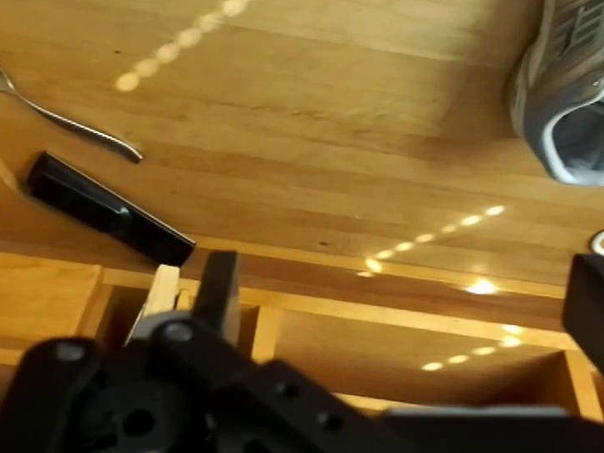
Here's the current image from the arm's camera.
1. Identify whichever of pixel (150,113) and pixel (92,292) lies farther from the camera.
pixel (150,113)
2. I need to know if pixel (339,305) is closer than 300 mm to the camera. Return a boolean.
false
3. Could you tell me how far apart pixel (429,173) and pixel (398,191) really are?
40 mm
